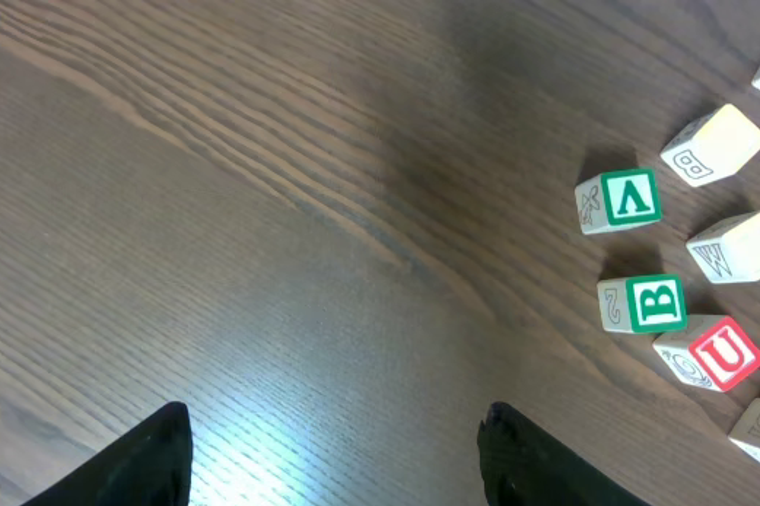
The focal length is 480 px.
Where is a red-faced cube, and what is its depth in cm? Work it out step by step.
Pixel: (712, 356)
Edges: (677, 377), (740, 327)
Size in the image = √((740 - 677)² + (377 - 327)²) = 80 px
Physical size ≈ 4.2 cm
Depth = focal length · physical size / size in the image = 480 · 4.2 / 80 = 25.2 cm
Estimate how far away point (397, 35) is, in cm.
30.5
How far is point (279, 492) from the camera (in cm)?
28.2
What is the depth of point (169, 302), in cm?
29.4
